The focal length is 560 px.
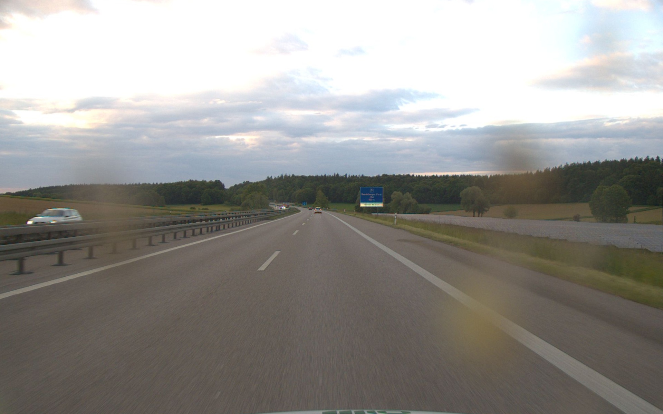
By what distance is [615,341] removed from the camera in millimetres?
6446

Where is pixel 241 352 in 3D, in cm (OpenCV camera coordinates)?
(-100, 149, 587)

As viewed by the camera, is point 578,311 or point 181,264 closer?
point 578,311

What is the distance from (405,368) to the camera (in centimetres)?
526

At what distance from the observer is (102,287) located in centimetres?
1051

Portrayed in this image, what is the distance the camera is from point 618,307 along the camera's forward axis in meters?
8.65

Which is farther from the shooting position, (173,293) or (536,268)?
(536,268)

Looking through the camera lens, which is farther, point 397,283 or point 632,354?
point 397,283

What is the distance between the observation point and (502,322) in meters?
7.51

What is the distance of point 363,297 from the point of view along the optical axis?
937cm

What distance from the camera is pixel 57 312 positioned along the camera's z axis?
7.95 metres

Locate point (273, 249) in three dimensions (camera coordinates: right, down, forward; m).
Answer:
(-2.26, 1.57, 19.99)

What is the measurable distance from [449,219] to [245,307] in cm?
2812

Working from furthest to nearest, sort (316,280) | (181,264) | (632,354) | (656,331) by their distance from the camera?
(181,264)
(316,280)
(656,331)
(632,354)

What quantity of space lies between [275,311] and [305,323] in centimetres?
97

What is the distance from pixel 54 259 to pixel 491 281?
1292cm

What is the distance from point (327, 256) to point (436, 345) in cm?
1119

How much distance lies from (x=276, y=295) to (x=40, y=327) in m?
3.69

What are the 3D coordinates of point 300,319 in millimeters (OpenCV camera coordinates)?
(-494, 1495, 7504)

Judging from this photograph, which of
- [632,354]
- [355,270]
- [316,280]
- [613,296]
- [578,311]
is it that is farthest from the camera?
[355,270]

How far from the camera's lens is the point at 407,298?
368 inches

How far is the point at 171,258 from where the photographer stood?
16.6 m

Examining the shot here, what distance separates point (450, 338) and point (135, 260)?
11.6 m
